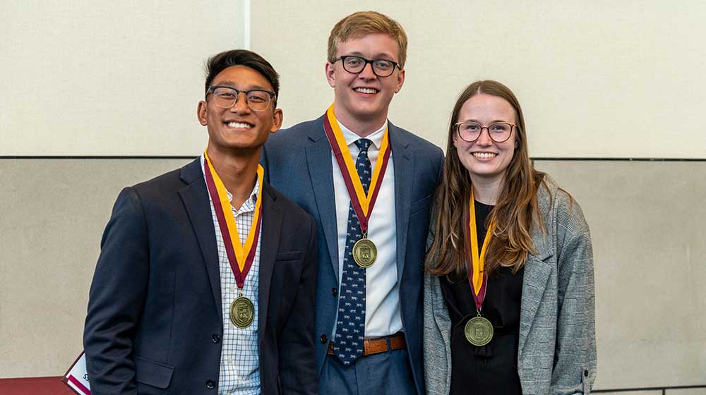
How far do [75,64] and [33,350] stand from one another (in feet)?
5.26

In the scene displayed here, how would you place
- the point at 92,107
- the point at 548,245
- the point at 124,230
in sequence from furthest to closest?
the point at 92,107, the point at 548,245, the point at 124,230

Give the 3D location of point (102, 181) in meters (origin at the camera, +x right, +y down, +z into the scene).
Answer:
(-1.41, -0.09, 4.07)

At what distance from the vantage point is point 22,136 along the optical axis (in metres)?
3.98

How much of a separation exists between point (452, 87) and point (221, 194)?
2500mm

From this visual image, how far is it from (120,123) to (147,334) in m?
2.26

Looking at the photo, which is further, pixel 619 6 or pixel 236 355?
pixel 619 6

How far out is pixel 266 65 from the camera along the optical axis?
2.37 metres

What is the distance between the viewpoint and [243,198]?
7.55ft

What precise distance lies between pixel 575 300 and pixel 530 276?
0.61 ft

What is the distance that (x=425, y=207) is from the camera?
279 centimetres

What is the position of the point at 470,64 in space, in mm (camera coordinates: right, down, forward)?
(720, -816, 4430)

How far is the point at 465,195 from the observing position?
2723 mm

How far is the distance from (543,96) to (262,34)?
70.3 inches

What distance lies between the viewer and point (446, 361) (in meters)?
2.57

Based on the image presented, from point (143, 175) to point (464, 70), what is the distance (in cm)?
201

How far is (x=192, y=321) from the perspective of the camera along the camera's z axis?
6.82 feet

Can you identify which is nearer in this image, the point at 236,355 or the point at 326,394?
the point at 236,355

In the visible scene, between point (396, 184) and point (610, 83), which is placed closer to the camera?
point (396, 184)

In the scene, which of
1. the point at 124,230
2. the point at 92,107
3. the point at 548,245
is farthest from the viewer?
the point at 92,107

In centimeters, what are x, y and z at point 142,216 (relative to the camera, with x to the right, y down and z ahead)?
(-60, 5, 206)

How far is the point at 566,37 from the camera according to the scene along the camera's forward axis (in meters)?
4.54

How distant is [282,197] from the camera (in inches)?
96.3
